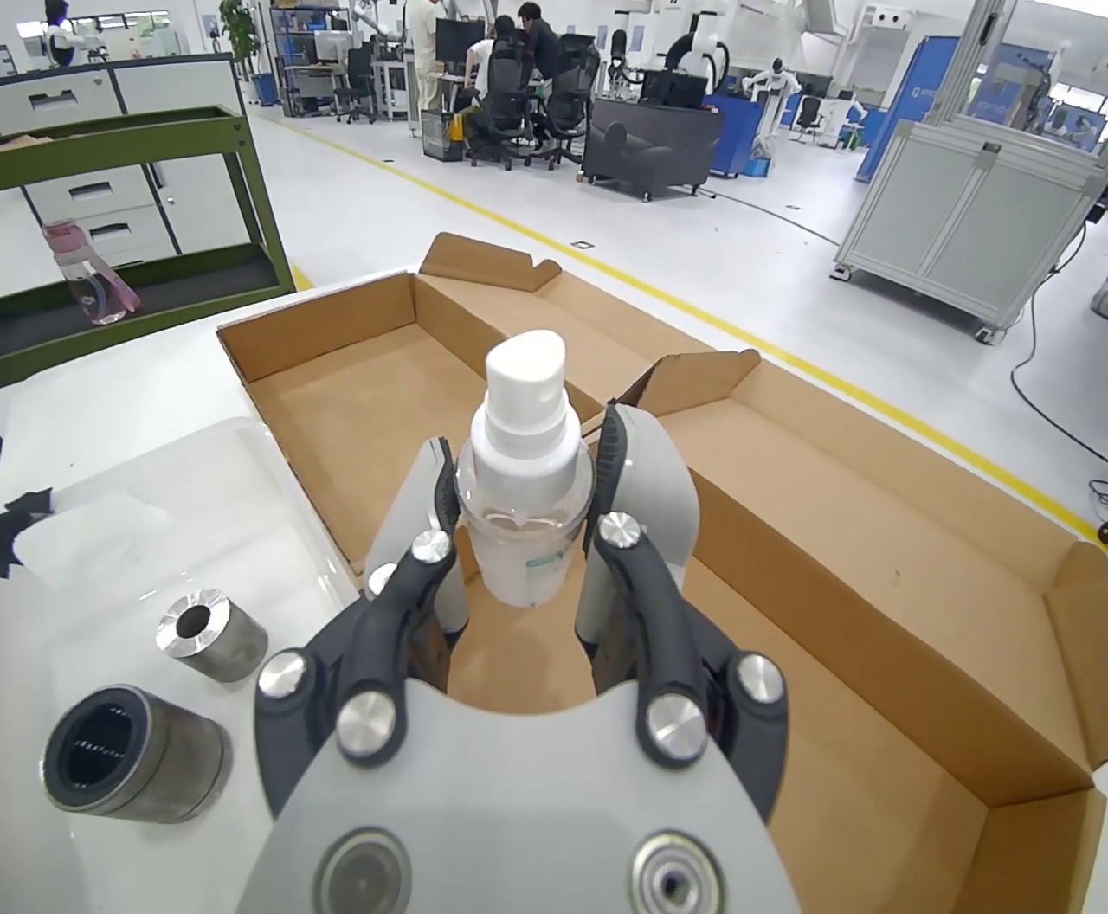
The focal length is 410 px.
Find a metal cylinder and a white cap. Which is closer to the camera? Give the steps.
Metal cylinder: at (183, 766), depth ≈ 17.7 cm
White cap: at (525, 429), depth ≈ 8.9 cm
Compare the depths: 8.9 < 17.7
Closer: white cap
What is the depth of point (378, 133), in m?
4.027
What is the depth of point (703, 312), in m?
1.736
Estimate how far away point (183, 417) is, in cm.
39.2
